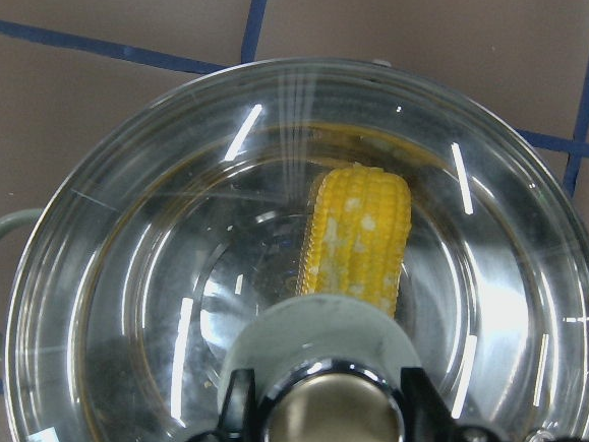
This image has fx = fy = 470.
* **the surface at 202,142 depth (from camera):** 21 cm
* **Euclidean distance the surface at 523,292 to the surface at 163,402:** 18 cm
* **the surface at 125,243 distance from lens:** 21 cm
* **depth reading for the surface at 163,402:** 24 cm
